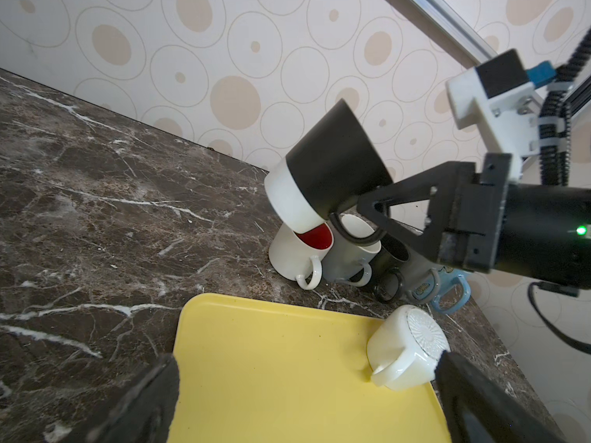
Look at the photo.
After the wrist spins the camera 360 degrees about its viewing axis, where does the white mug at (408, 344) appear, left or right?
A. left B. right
B.
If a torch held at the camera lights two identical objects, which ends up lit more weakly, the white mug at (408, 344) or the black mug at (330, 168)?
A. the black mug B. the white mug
B.
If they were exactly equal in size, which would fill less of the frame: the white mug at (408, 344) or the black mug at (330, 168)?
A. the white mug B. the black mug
A.
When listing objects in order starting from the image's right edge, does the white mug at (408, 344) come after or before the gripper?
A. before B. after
A.
